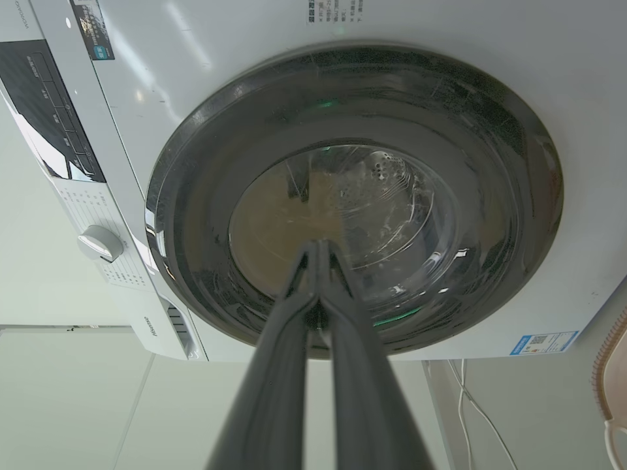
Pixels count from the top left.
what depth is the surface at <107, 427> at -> 47.1 inches
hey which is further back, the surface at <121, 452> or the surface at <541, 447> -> The surface at <121, 452>
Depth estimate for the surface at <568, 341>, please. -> 23.2 inches
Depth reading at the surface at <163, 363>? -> 53.6 inches
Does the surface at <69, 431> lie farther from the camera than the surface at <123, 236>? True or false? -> True
